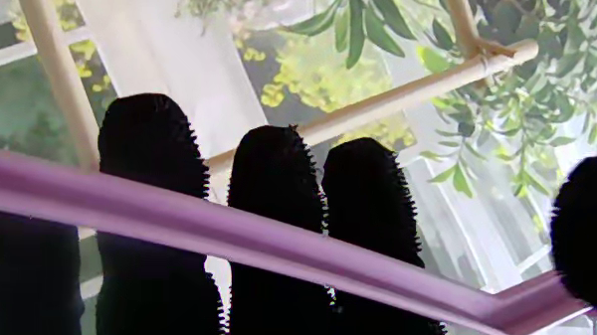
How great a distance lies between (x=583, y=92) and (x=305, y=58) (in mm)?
414

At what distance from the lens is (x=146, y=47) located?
1.774ft

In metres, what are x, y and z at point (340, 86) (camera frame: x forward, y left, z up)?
(0.614, -0.047, 0.088)

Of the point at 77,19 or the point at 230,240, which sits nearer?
the point at 230,240

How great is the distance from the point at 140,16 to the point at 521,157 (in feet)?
1.628

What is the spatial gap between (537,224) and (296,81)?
36.9 centimetres

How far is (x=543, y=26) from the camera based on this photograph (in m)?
0.732

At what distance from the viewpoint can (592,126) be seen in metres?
0.759

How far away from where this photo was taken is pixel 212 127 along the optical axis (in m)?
0.555

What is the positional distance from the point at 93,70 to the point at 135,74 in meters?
0.038

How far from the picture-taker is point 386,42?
0.653 metres

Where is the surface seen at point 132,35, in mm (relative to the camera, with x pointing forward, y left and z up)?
(537, 158, 125)

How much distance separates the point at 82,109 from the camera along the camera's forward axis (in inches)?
11.93

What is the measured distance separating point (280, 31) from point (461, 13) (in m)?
0.223

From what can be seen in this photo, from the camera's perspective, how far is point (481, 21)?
712mm

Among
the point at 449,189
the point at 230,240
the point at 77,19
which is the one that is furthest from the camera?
the point at 449,189

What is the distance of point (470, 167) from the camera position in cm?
68.0

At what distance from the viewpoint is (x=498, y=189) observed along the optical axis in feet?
2.259

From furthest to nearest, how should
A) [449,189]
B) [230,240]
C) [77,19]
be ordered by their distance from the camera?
[449,189], [77,19], [230,240]

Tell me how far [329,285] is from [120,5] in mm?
516

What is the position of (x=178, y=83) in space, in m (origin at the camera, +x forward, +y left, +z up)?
(0.548, 0.117, 0.081)

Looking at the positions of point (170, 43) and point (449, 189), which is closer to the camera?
point (170, 43)
